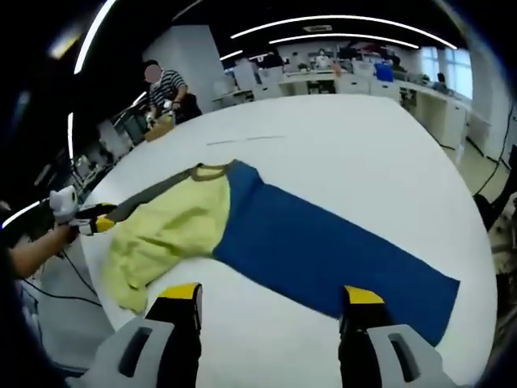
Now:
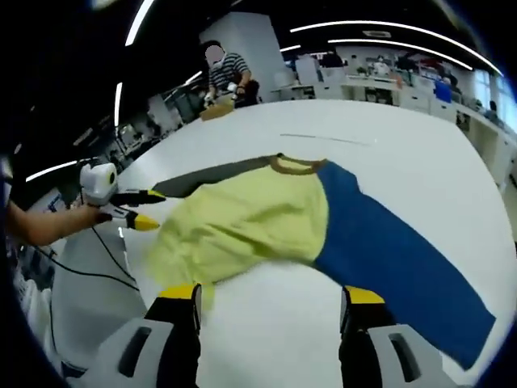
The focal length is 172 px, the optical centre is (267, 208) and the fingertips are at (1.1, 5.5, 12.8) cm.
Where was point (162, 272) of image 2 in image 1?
[113, 284]
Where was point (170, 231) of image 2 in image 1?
[115, 249]
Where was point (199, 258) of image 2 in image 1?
[132, 266]
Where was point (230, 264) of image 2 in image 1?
[152, 267]
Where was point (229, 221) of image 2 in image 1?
[155, 232]
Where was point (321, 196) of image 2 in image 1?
[226, 195]
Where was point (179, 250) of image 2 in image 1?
[120, 262]
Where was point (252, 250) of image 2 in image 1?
[167, 252]
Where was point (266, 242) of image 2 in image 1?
[176, 243]
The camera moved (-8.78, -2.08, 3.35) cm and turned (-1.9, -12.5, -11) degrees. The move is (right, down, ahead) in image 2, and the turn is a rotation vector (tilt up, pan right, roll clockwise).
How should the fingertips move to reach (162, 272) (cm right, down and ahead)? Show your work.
Match in image 1: (113, 284)
Lens distortion: too large to triangulate
Estimated depth ~ 24.1 cm
Right of the camera ~ -18.0 cm
Down from the camera ~ 10.9 cm
Offset = (right, down, depth) - fingertips = (-18.0, 10.9, 24.1) - (1.1, 5.5, 12.8) = (-19.1, 5.4, 11.3) cm
Between the fingers? no
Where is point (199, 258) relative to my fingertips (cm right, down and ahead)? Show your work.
Match in image 1: (132, 266)
Lens distortion: too large to triangulate
Estimated depth ~ 21.0 cm
Right of the camera ~ -9.1 cm
Down from the camera ~ 6.6 cm
Offset = (right, down, depth) - fingertips = (-9.1, 6.6, 21.0) - (1.1, 5.5, 12.8) = (-10.2, 1.1, 8.2) cm
Between the fingers? no
